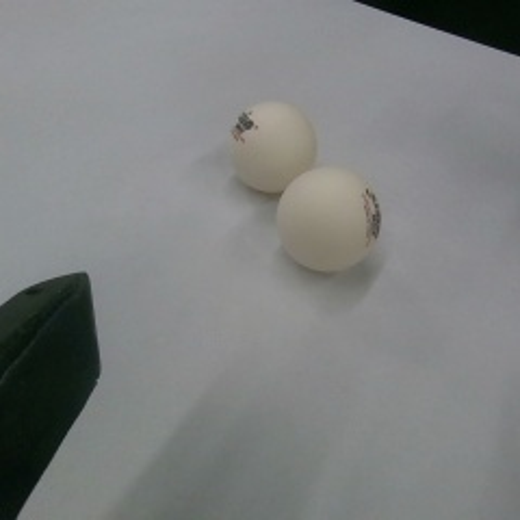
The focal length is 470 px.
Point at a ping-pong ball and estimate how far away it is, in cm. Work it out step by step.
Position in the image: (328, 217)
Edges: (329, 167), (329, 271)
Size in the image = 271 - 167 = 104 px
Physical size: about 3.8 cm
Distance = focal length * physical size / size in the image = 470 * 3.8 / 104 = 17.2 cm
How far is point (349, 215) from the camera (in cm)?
16.4
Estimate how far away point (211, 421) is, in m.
0.141
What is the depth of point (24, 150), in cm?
21.9
